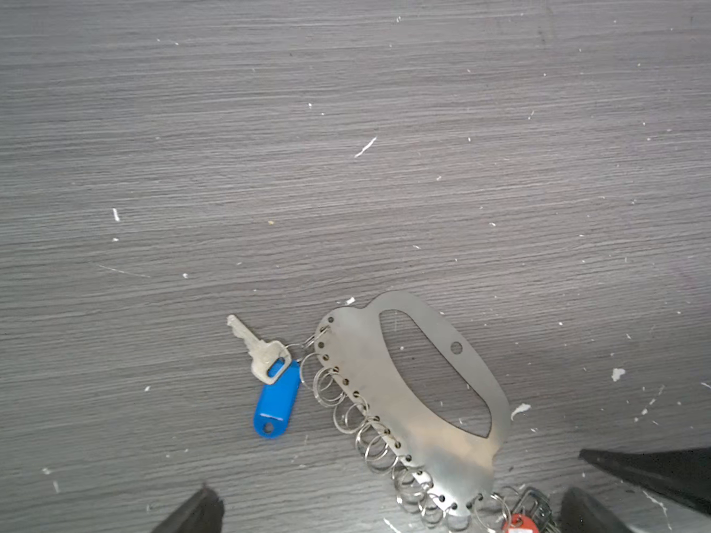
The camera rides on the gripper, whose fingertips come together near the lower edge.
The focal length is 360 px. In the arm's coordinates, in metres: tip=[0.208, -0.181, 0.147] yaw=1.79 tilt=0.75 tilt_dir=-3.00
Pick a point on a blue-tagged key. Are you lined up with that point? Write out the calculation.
Blue-tagged key: pixel (273, 400)
Spot straight below the gripper: (367, 457)
Offset right in the image ≈ -0.061 m
Offset up in the image ≈ 0.033 m
Image right, in the arm's axes = (cos(yaw), sin(yaw)) = (cos(1.79), sin(1.79)) = (-0.217, 0.976)
Image up, in the arm's axes = (-sin(yaw), cos(yaw)) = (-0.976, -0.217)
Move = offset right × image right + offset up × image up = -0.061 × (-0.217, 0.976) + 0.033 × (-0.976, -0.217) = (-0.019, -0.067) m
Goal = tip + move = (0.208, -0.181) + (-0.019, -0.067) = (0.189, -0.248) m
Distance to move = √((-0.019)² + (-0.067)²) = 0.070 m
Lined up (within 0.02 m)? 0.070 ≥ 0.02, so no
